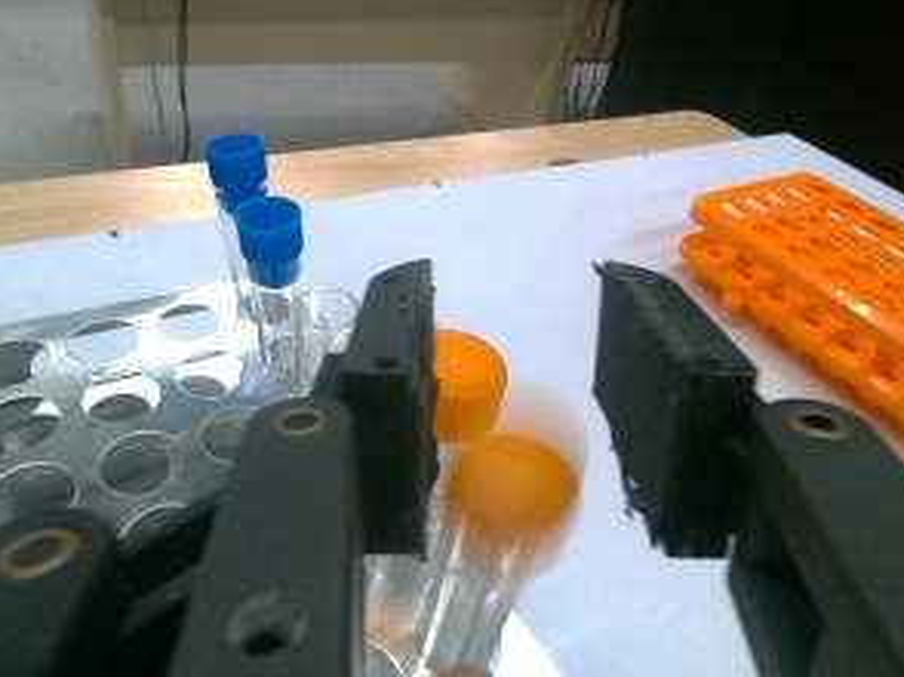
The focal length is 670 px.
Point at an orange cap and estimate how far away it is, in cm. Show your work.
Location: (468, 361)
Opposite edges: (470, 333), (470, 438)
Apparent size = 438 - 333 = 105 px
Real size ≈ 1.7 cm
Distance from the camera = focal length × real size / apparent size = 670 × 1.7 / 105 = 10.8 cm
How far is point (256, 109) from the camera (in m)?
2.101
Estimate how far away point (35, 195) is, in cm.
40.2
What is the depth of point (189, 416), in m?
0.171
